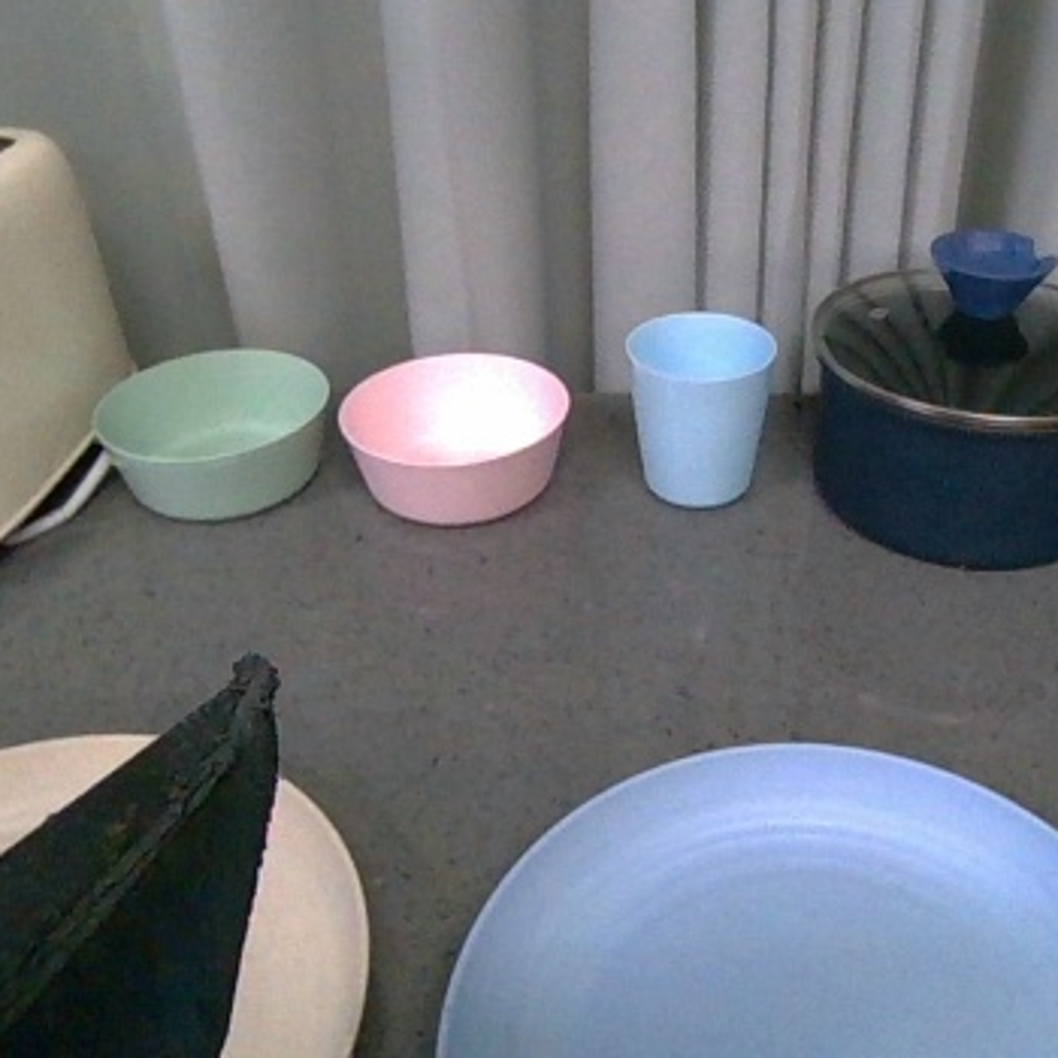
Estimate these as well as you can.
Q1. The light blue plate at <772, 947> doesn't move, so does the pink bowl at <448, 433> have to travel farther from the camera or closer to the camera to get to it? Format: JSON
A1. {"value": "closer"}

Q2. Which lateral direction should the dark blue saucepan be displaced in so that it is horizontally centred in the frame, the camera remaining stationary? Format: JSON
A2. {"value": "left"}

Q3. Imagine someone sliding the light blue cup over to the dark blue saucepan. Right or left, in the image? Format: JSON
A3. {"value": "right"}

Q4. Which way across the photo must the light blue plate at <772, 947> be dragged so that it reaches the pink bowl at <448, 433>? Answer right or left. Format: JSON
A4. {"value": "left"}

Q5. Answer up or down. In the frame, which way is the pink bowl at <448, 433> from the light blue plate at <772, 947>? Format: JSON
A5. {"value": "up"}

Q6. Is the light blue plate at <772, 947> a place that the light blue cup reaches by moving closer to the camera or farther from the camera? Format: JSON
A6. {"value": "closer"}

